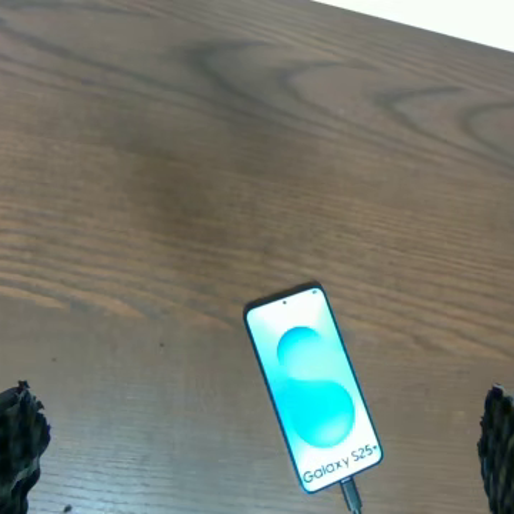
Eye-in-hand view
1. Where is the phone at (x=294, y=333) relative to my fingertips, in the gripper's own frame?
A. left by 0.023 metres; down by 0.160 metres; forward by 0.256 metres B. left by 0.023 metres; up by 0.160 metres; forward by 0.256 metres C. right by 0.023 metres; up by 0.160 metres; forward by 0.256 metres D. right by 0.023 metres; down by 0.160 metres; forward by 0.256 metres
D
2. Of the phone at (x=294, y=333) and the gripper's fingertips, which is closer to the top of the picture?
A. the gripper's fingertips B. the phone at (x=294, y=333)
B
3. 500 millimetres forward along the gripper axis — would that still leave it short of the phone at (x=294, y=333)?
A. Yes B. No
B
